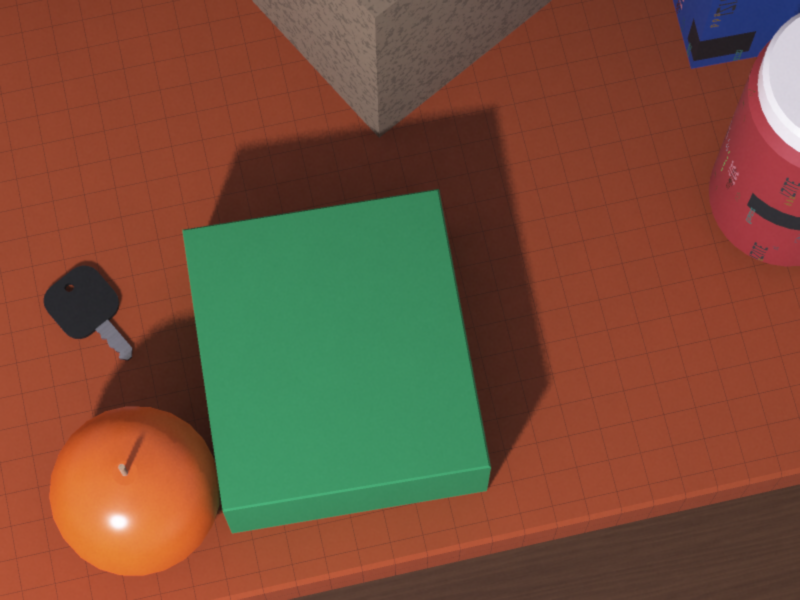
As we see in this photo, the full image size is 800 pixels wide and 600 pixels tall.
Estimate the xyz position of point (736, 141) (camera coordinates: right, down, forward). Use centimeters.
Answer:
(13.4, -6.3, 80.3)

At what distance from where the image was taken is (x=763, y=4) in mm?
846

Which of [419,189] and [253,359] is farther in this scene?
[419,189]

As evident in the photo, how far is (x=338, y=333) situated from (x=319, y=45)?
134 mm

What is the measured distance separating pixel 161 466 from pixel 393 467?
9.1 cm

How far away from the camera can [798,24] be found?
760 mm

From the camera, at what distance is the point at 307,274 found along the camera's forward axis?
821 millimetres

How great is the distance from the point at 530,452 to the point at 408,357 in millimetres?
74

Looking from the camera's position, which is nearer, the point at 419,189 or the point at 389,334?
the point at 389,334

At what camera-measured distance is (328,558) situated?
2.726 feet

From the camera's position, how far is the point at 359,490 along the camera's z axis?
797 millimetres

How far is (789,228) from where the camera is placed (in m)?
0.820

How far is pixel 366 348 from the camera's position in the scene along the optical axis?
81.2cm

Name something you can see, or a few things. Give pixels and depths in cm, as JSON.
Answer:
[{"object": "box", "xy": [335, 361], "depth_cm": 81.0}]

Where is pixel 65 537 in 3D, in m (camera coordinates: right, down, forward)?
(-0.132, 0.093, 0.795)

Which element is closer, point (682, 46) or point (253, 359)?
point (253, 359)

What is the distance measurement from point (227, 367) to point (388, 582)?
81.9 centimetres

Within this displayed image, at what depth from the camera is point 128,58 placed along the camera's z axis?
2.953ft
